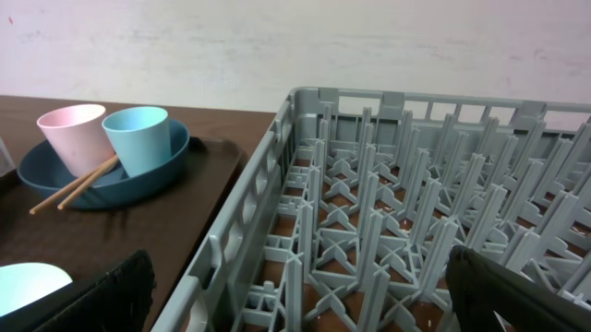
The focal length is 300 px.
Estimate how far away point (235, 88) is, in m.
0.605
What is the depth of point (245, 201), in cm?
25.6
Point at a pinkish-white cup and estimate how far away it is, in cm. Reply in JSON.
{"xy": [62, 124], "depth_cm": 38.6}
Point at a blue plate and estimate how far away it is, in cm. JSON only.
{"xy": [117, 189], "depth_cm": 33.6}
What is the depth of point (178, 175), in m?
0.418
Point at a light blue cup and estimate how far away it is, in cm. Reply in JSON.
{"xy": [134, 144], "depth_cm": 35.3}
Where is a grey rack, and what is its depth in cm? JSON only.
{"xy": [391, 185], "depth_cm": 39.1}
